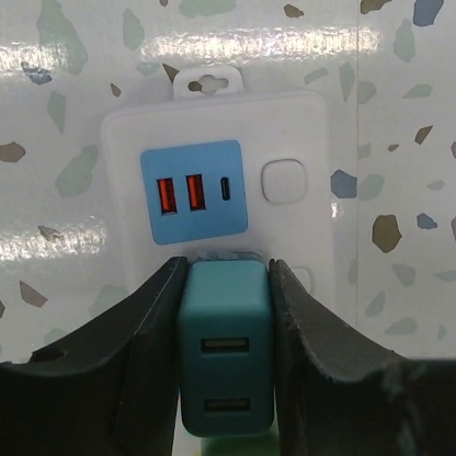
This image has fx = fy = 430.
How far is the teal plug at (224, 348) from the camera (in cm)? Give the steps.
Physical size ≈ 2.4 cm
Endpoints: (179, 350), (271, 346)
Apparent size = √((271 - 179)² + (350 - 346)²) = 92 px
Depth = focal length × physical size / apparent size = 430 × 2.4 / 92 = 11.2 cm
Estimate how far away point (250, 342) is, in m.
0.111
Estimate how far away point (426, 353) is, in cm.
22.1
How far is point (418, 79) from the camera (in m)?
0.184
